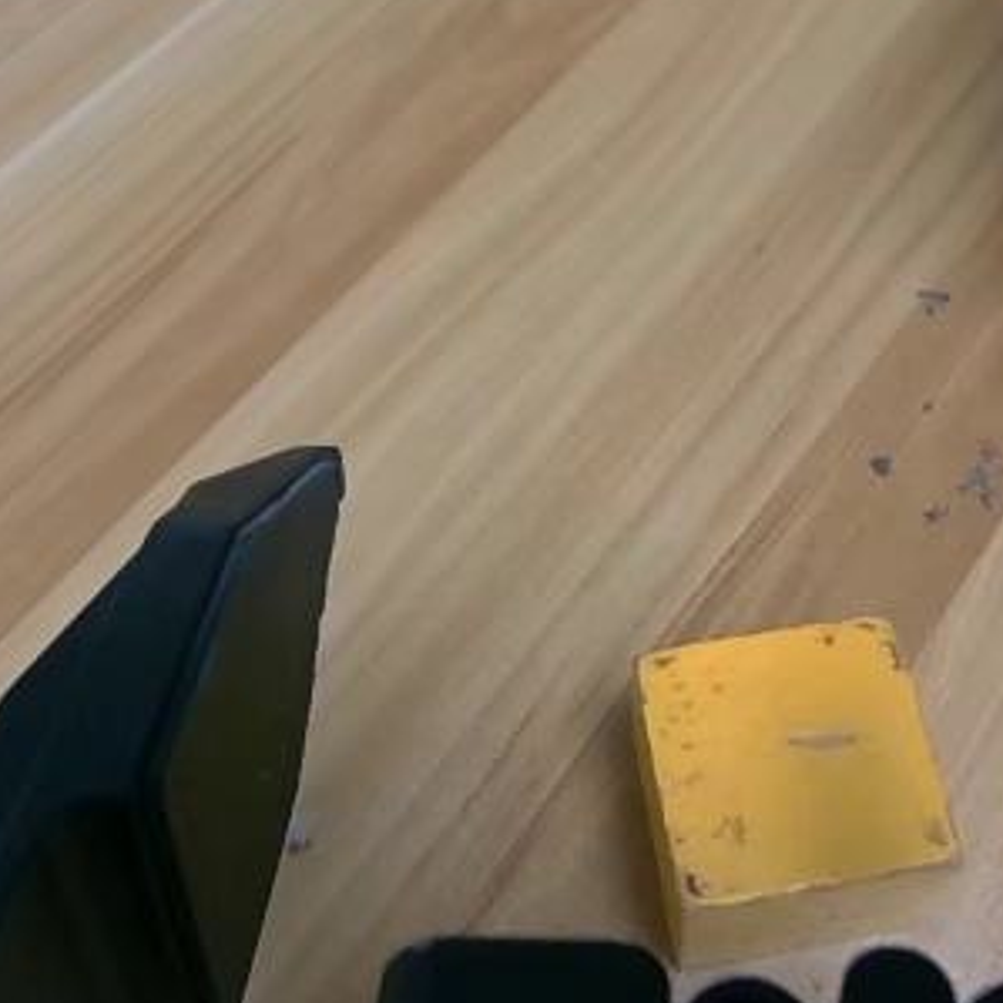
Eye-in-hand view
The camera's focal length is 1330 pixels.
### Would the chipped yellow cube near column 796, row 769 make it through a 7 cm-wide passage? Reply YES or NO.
YES

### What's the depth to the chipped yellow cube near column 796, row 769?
roughly 18.2 cm

